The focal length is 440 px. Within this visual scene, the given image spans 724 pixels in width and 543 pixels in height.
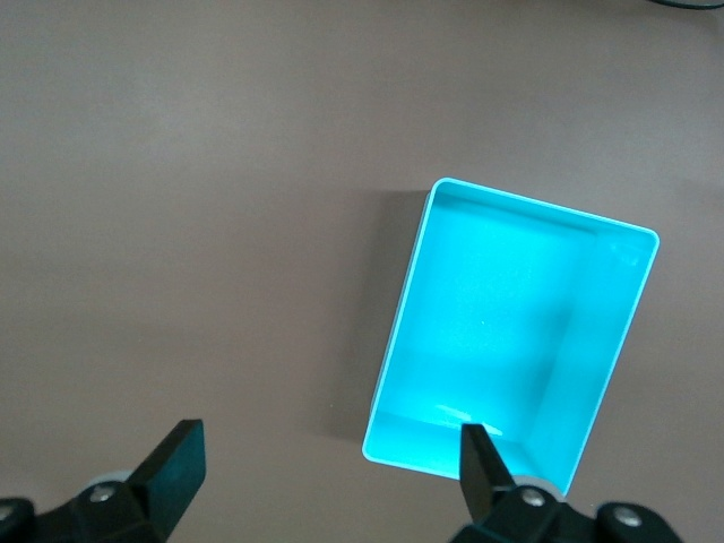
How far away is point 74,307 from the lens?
0.565 meters

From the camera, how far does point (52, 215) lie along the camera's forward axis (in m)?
0.545

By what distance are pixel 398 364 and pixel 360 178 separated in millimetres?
246

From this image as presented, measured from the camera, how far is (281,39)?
0.508m

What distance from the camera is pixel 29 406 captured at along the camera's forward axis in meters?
0.589

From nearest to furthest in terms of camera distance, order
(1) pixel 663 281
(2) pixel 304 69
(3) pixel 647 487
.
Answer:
(2) pixel 304 69, (1) pixel 663 281, (3) pixel 647 487

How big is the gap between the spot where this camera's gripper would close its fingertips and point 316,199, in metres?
0.408

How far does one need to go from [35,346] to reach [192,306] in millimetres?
222

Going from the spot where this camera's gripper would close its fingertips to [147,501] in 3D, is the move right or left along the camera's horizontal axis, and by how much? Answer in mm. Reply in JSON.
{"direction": "left", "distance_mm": 46}

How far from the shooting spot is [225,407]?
0.587 meters

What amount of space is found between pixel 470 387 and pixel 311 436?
22.4cm

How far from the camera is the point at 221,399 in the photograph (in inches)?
23.05

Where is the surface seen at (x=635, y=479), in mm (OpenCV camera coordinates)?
(375, 286, 602)

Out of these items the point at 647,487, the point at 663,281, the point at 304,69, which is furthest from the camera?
the point at 647,487

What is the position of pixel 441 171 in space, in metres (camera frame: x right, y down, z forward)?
(0.094, -0.124, 0.533)

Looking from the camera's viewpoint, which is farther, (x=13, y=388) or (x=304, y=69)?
(x=13, y=388)

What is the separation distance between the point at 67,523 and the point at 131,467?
1.987 feet

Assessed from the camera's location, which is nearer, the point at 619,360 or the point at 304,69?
the point at 304,69

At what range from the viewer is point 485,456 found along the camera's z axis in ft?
0.403

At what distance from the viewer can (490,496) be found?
11.3 cm

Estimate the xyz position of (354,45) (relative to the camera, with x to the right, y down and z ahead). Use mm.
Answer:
(-12, -266, 509)

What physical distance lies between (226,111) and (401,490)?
54.8cm

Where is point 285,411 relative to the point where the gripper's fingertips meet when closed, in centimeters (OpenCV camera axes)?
(-9.6, 12.6, 42.4)

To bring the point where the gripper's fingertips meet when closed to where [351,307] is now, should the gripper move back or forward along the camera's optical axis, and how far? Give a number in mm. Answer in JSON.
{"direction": "forward", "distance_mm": 399}

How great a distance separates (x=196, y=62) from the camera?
51.3 cm

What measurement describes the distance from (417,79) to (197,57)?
0.858 ft
